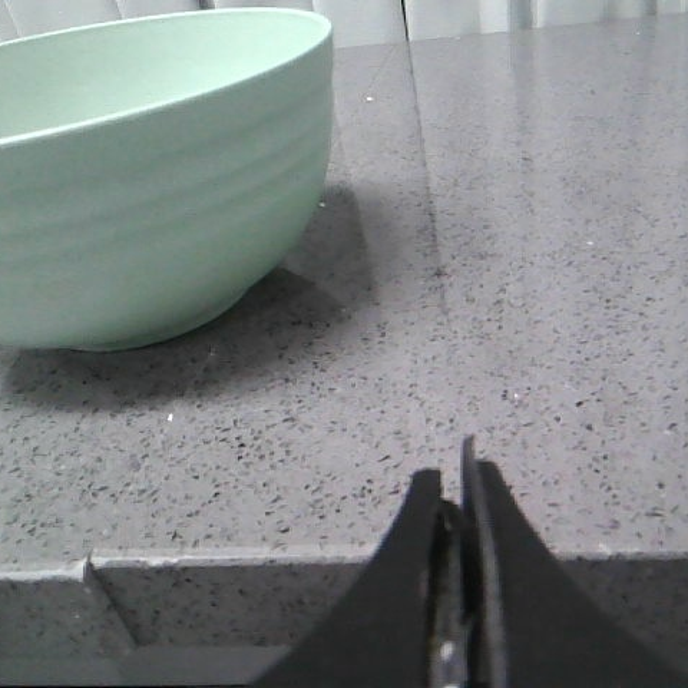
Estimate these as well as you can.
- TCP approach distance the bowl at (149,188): 10.4 cm
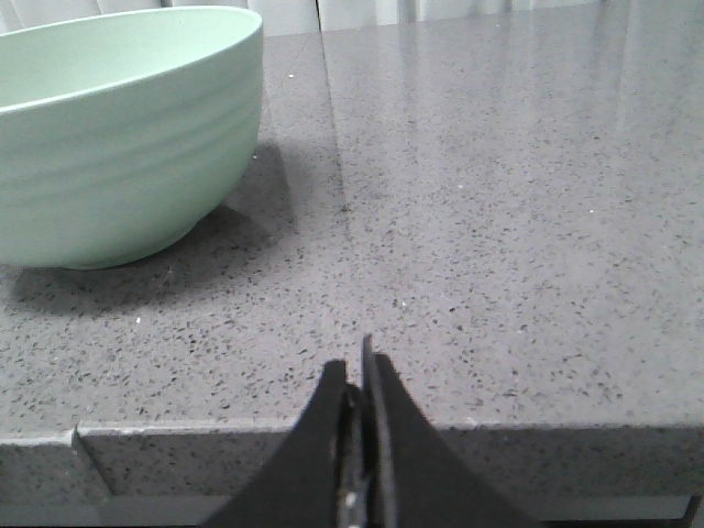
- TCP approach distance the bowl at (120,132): 10.2 cm
